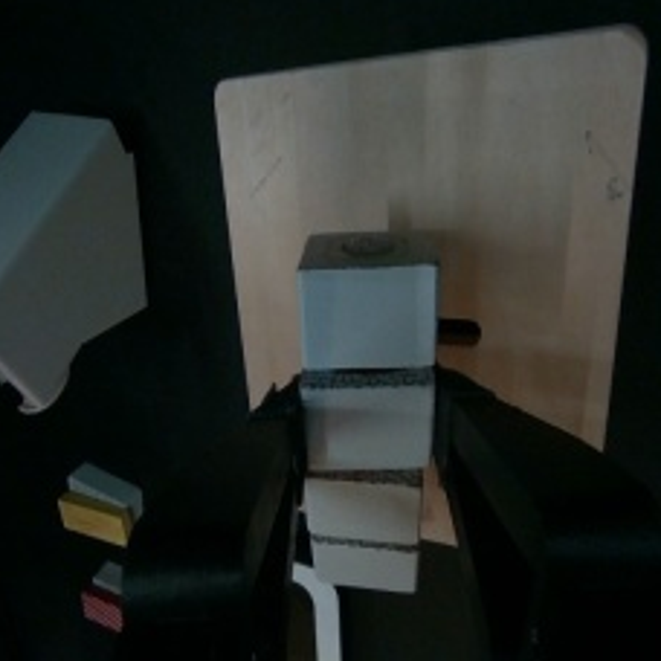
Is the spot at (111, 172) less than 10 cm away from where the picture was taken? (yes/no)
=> no
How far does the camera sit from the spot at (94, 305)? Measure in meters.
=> 0.312
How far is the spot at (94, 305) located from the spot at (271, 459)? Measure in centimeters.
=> 26.6
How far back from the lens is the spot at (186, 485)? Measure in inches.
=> 3.3
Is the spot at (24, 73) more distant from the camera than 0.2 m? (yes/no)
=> yes
